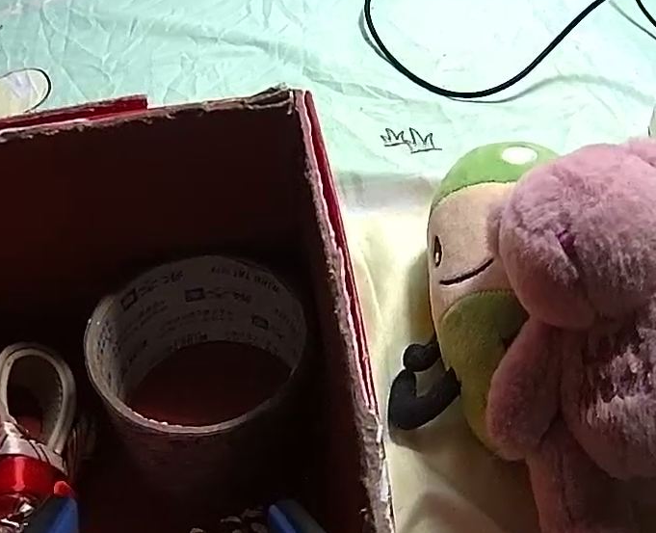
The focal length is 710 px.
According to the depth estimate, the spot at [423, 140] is 404 millimetres from the camera.
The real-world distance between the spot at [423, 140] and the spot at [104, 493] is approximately 256 millimetres.
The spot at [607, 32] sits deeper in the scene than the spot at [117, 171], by 245 millimetres.
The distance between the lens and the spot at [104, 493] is 267 millimetres.
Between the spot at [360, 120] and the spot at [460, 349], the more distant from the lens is the spot at [360, 120].
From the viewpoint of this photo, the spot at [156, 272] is 272 millimetres away.
